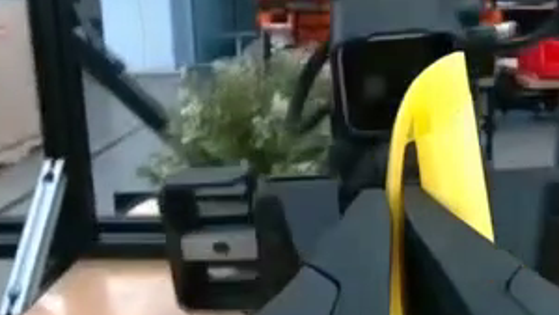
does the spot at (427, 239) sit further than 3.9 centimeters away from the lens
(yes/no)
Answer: Yes.
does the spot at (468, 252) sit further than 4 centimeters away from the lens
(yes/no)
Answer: Yes.
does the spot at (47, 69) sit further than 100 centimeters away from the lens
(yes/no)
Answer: No.
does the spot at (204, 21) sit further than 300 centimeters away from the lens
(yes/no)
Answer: Yes.
